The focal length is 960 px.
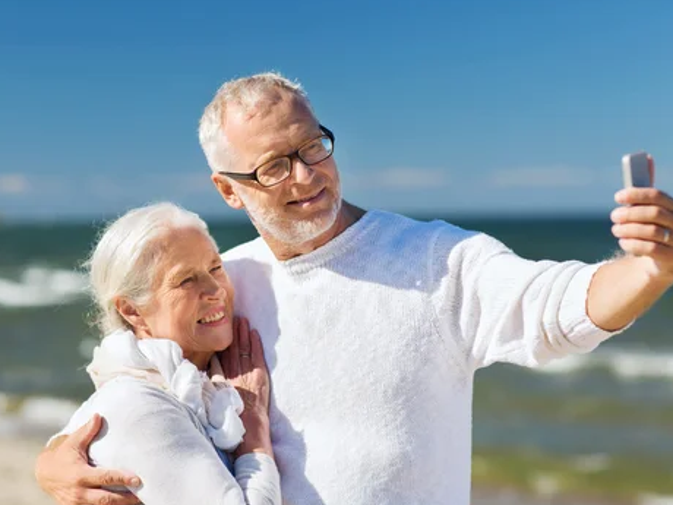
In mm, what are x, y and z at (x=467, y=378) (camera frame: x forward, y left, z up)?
(2729, -371, -357)

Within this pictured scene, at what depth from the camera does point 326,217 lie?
8.95 feet

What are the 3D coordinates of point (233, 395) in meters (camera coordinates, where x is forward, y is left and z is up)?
(2.61, 0.28, -0.39)

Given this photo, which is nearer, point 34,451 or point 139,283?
point 139,283

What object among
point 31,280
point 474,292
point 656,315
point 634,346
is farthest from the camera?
point 31,280

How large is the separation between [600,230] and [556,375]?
5370 cm

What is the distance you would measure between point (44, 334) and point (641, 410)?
38.8ft

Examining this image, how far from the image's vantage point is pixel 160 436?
2.32 metres

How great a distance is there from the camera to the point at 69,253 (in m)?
47.8

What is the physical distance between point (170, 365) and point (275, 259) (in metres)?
0.53

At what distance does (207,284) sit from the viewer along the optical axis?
273 cm

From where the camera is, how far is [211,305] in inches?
107

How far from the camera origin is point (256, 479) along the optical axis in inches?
96.2

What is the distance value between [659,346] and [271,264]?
14266 mm

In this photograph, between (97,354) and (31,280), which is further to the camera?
(31,280)

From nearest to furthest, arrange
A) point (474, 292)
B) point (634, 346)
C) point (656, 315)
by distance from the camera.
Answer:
1. point (474, 292)
2. point (634, 346)
3. point (656, 315)

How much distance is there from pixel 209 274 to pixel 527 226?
71.5 metres

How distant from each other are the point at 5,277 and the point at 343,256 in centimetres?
3245

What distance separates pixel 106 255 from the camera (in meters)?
2.70

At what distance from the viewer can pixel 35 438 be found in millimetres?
9630

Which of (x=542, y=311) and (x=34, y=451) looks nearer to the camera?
(x=542, y=311)

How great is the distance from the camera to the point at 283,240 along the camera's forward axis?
2810mm

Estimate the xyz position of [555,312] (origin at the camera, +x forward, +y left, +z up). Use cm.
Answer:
(228, -52, -14)
